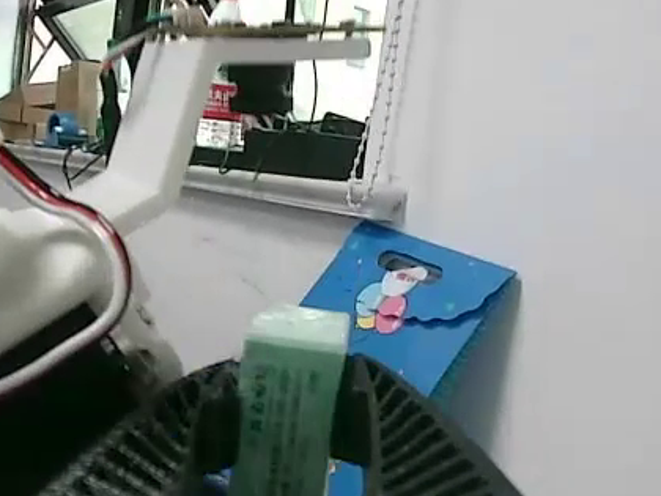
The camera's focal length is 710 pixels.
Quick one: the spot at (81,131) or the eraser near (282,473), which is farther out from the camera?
The spot at (81,131)
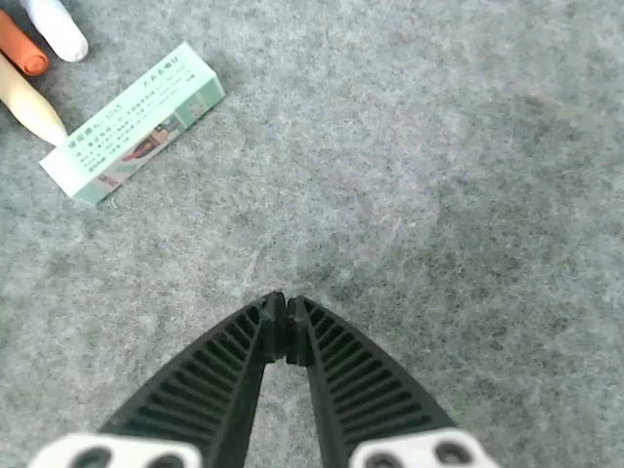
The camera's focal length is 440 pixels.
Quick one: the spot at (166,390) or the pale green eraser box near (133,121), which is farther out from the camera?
The pale green eraser box near (133,121)
